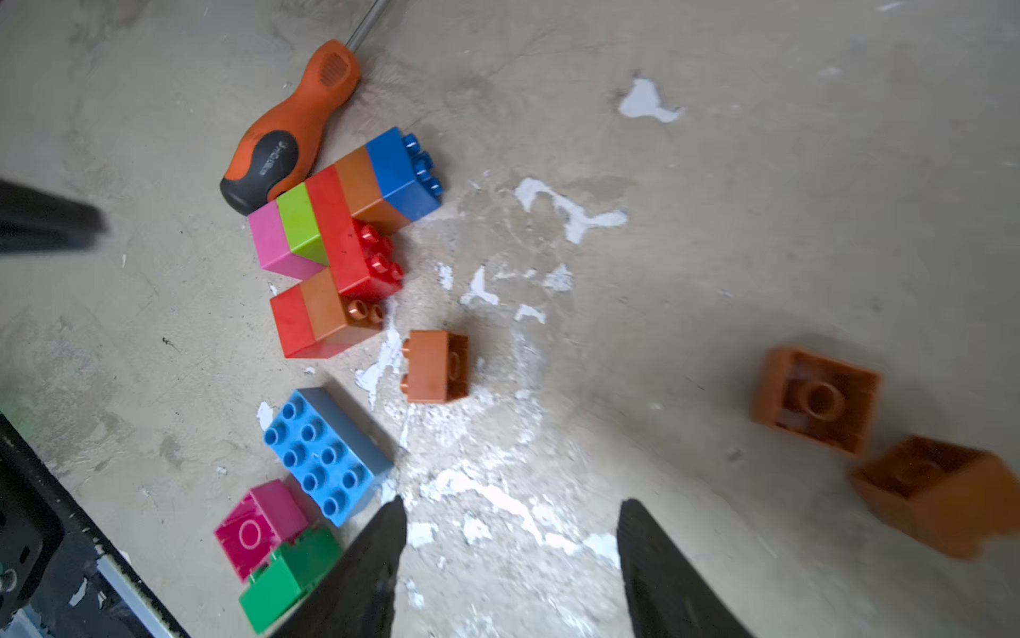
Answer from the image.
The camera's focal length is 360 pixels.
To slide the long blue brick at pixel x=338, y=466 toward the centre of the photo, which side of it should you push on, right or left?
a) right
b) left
b)
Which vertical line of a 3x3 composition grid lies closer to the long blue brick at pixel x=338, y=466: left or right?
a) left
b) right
a)
